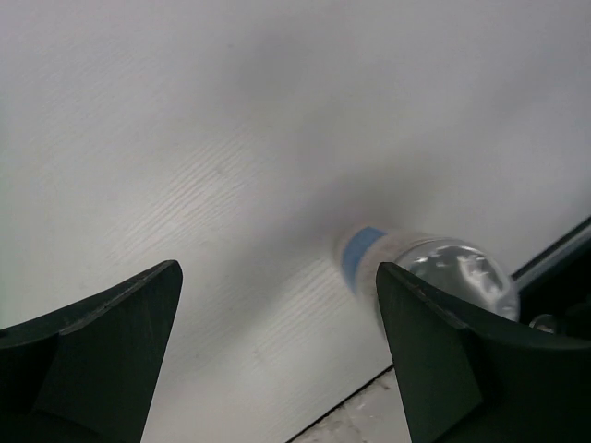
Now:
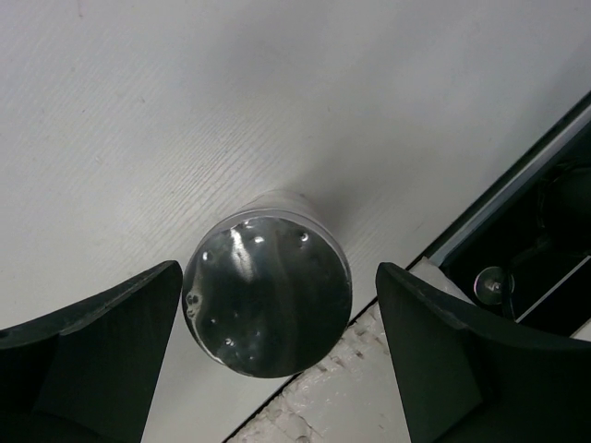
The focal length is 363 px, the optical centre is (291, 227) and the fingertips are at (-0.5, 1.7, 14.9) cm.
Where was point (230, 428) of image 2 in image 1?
[289, 434]
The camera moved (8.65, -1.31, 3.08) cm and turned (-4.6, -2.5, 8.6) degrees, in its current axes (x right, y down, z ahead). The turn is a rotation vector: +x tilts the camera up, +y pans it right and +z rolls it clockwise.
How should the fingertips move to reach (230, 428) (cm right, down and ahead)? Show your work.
In image 1: (289, 434)
Lens distortion: small
Without the rotation = (289, 434) rotated by (4.6, 2.5, -8.6) degrees = (332, 394)
Disparity in x = 332 − 230 = 102 px
Pixels from centre = 332 − 291 = 41 px
Depth = (focal length × move right − pixels from centre × move ahead) ÷ disparity = (363 × 8.65 − 41 × 3.08) ÷ 102 = (3139.95 − 126.28) ÷ 102 = 3013.67 ÷ 102 = 29.5 cm
Right of the camera ≈ -5.1 cm
Down from the camera ≈ 16.6 cm
From the fingertips = (right, down, depth) − fingertips = (-5.1, 16.6, 29.5) − (-0.5, 1.7, 14.9) = (-4.6, 14.9, 14.6) cm
Between the fingers? no
